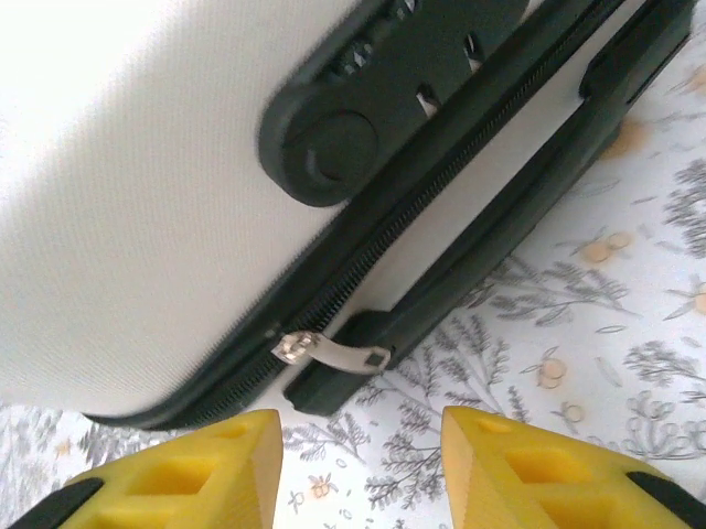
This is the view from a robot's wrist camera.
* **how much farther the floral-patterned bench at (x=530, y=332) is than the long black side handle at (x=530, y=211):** 4.5 cm
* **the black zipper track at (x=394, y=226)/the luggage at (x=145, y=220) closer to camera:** the luggage
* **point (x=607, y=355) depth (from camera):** 18.5 cm
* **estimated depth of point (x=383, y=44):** 9.8 cm
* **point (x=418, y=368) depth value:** 22.5 cm
